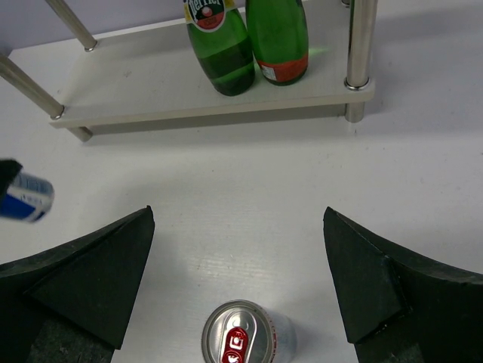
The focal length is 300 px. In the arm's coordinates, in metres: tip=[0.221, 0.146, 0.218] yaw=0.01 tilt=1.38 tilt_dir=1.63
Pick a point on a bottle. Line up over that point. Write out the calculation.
Bottle: pixel (216, 30)
Going straight down, the gripper lands at: (297, 283)
Offset right in the picture ≈ -0.045 m
Offset up in the picture ≈ 0.233 m
Picture right, in the arm's axes = (cos(yaw), sin(yaw)) = (cos(0.01), sin(0.01)) = (1.000, 0.010)
Picture up, in the arm's axes = (-sin(yaw), cos(yaw)) = (-0.010, 1.000)
Move = offset right * picture right + offset up * picture up = -0.045 * (1.000, 0.010) + 0.233 * (-0.010, 1.000) = (-0.047, 0.233) m
Target = tip + move = (0.221, 0.146) + (-0.047, 0.233) = (0.174, 0.379) m
Length of the move = sqrt((-0.047)^2 + 0.233^2) = 0.238 m
Already lined up (within 0.02 m)? 0.238 >= 0.02, so no
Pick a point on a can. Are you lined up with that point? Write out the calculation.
Can: pixel (27, 200)
Going straight down, the gripper lands at: (297, 283)
Offset right in the picture ≈ -0.257 m
Offset up in the picture ≈ 0.072 m
Picture right, in the arm's axes = (cos(yaw), sin(yaw)) = (cos(0.01), sin(0.01)) = (1.000, 0.010)
Picture up, in the arm's axes = (-sin(yaw), cos(yaw)) = (-0.010, 1.000)
Move = offset right * picture right + offset up * picture up = -0.257 * (1.000, 0.010) + 0.072 * (-0.010, 1.000) = (-0.258, 0.069) m
Target = tip + move = (0.221, 0.146) + (-0.258, 0.069) = (-0.037, 0.215) m
Length of the move = sqrt((-0.258)^2 + 0.069^2) = 0.267 m
Lined up (within 0.02 m)? 0.267 >= 0.02, so no
